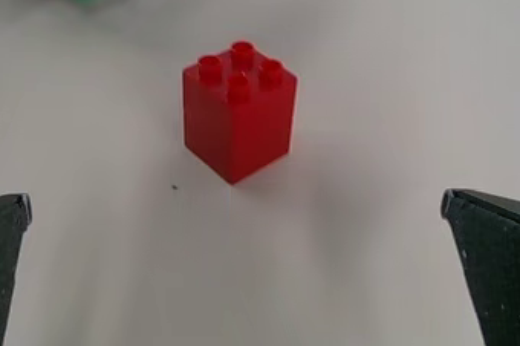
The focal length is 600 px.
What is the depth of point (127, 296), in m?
0.20
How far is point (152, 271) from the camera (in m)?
0.21
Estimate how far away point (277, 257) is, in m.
0.21
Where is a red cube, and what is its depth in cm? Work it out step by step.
Position in the image: (239, 112)
Edges: (240, 42), (240, 181)
Size in the image = 181 - 42 = 139 px
Actual size ≈ 5.4 cm
Depth = focal length * actual size / size in the image = 600 * 5.4 / 139 = 23.3 cm
